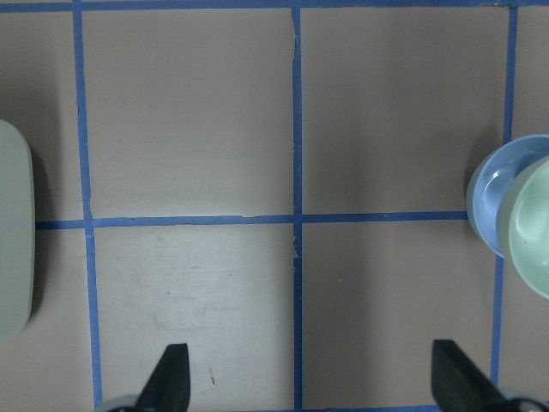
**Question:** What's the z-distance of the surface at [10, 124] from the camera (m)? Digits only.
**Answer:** 0.438

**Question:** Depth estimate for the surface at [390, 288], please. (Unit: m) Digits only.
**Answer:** 0.470

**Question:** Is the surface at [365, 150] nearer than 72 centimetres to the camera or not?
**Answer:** Yes

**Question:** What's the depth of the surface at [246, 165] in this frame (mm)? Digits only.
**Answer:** 452

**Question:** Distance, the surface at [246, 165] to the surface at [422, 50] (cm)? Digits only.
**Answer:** 23.6

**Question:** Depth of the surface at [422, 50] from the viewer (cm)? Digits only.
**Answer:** 44.5

